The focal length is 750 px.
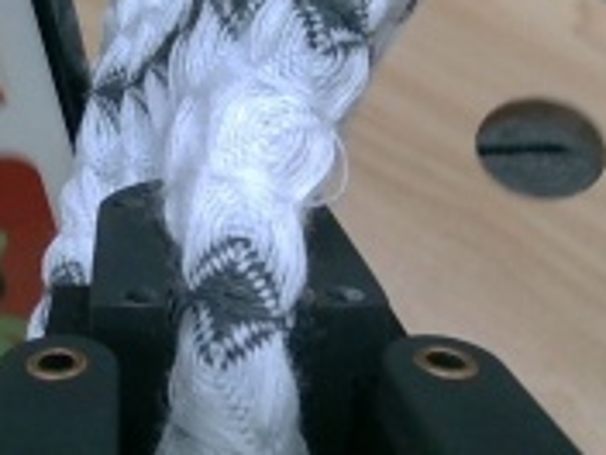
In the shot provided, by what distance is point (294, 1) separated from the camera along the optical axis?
0.083 meters

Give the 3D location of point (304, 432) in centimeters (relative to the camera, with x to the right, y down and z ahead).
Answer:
(0.0, 2.2, 8.2)

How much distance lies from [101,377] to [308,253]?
1.15 inches

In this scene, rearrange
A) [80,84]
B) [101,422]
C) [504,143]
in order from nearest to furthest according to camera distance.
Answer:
1. [101,422]
2. [80,84]
3. [504,143]

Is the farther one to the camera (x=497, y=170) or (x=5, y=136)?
(x=497, y=170)

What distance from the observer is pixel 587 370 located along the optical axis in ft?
0.949

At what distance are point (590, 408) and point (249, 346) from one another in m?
0.234

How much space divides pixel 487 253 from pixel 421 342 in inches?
9.32

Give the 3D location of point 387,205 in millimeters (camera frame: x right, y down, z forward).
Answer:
(33, -9, 320)

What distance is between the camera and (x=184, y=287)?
3.15 inches

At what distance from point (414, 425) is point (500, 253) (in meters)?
0.249

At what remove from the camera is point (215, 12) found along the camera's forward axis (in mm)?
84

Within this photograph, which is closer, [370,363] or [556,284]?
[370,363]

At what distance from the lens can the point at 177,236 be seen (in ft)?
0.274

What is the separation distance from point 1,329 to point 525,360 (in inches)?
7.53

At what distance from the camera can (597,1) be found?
36.6 centimetres

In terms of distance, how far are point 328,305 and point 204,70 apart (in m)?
0.029

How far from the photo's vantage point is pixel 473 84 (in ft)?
1.137

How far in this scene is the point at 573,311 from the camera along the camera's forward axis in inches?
11.77

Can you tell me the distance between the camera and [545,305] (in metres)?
0.301

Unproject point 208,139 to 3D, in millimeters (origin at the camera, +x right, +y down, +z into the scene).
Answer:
(-11, -10, 82)

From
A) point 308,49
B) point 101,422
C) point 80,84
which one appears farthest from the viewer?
point 80,84

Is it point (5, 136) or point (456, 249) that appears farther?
point (456, 249)
